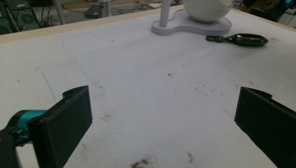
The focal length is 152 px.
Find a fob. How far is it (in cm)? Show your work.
Position in the image: (245, 39)
Endpoints: (206, 37), (267, 41)
Apparent span = sqrt((267 - 206)^2 + (41 - 37)^2) = 61 px
Physical span: about 15.2 cm
Depth = focal length * physical span / apparent span = 152 * 15.2 / 61 = 37.9 cm
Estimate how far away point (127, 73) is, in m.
0.263
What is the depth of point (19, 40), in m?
0.314
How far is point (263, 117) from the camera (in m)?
0.070
